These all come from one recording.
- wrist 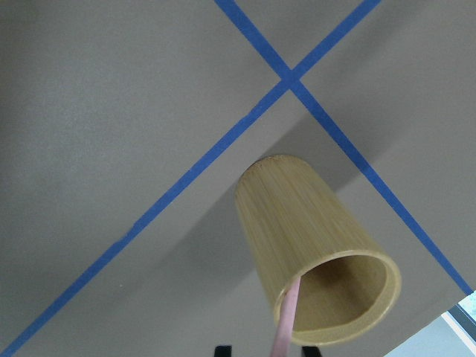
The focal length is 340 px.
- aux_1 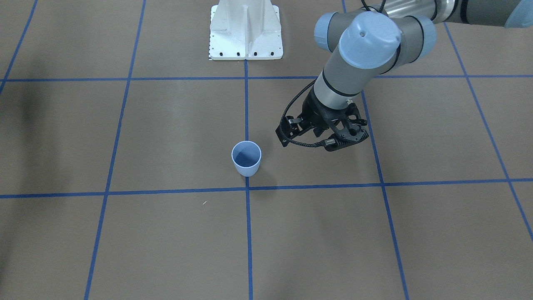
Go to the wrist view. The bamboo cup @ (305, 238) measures 7.3 cm across.
